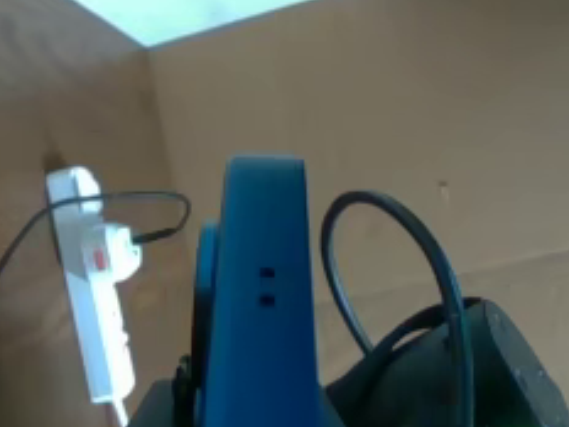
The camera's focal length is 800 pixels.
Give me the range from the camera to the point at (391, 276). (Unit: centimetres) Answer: 106.3 centimeters
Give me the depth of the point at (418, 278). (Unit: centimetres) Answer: 105.6 centimeters
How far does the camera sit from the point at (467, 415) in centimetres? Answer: 25.6 centimeters
